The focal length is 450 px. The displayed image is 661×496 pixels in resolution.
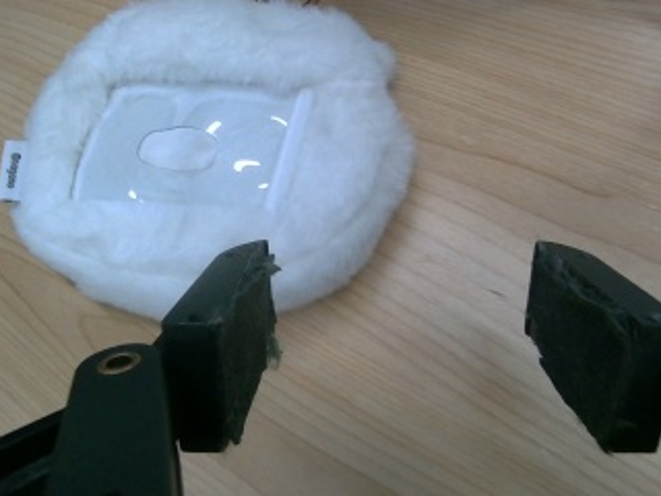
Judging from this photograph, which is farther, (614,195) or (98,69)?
(98,69)

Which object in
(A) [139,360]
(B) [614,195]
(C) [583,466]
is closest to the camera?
(A) [139,360]

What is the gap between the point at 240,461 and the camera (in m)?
0.144

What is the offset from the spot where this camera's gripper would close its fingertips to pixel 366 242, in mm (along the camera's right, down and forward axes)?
(-6, -8, 27)

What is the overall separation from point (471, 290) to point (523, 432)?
45 mm

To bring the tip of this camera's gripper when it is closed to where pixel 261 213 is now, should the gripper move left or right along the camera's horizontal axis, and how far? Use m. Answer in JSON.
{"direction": "left", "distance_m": 0.038}

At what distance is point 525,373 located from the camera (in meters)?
0.132

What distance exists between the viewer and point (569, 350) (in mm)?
80

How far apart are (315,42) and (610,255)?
0.120m

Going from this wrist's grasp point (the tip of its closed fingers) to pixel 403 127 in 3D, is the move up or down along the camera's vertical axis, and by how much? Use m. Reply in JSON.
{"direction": "up", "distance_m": 0.047}

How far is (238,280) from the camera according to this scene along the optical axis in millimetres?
81

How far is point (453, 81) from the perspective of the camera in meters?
0.172

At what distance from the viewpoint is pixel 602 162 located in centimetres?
14.8

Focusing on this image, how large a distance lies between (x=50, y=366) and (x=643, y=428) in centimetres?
18.5

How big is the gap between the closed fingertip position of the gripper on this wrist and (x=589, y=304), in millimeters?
47

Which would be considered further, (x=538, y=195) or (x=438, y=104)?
(x=438, y=104)

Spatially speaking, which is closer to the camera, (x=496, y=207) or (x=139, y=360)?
(x=139, y=360)

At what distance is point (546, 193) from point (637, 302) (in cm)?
9.0

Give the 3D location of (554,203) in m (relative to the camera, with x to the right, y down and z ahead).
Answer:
(0.076, -0.015, 0.147)

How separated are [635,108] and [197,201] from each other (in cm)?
15.5

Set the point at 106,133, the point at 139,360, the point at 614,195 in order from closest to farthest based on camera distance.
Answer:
the point at 139,360 → the point at 614,195 → the point at 106,133

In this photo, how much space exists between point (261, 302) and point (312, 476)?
77mm

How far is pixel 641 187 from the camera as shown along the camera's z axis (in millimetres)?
142

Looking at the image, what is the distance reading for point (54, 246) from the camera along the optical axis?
16.2cm

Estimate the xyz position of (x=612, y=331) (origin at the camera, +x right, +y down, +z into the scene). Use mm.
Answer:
(44, 13, 67)

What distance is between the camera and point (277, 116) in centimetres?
15.1

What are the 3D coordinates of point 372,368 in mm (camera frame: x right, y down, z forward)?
(14, 39, 144)
